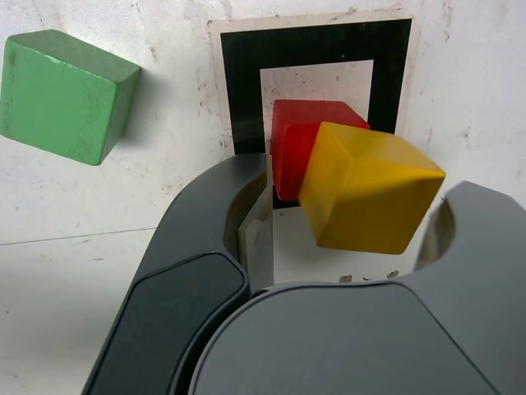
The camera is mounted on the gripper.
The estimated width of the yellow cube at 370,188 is 5 centimetres.
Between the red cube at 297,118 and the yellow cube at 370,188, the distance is 5 centimetres.
